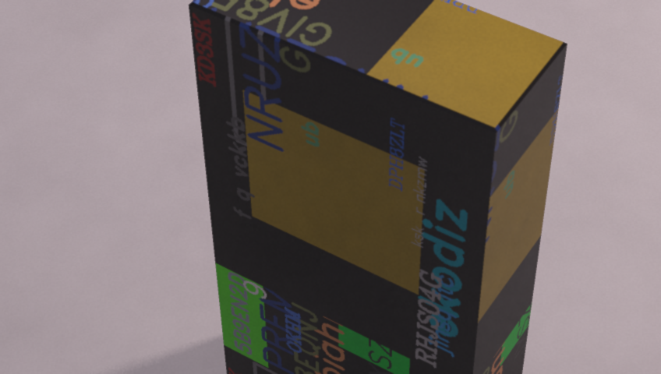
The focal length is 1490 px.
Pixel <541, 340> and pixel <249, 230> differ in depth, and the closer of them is pixel <249, 230>.
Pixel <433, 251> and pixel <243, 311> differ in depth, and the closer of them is pixel <433, 251>.
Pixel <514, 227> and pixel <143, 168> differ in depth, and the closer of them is pixel <514, 227>.
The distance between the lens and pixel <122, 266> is 0.548 meters.
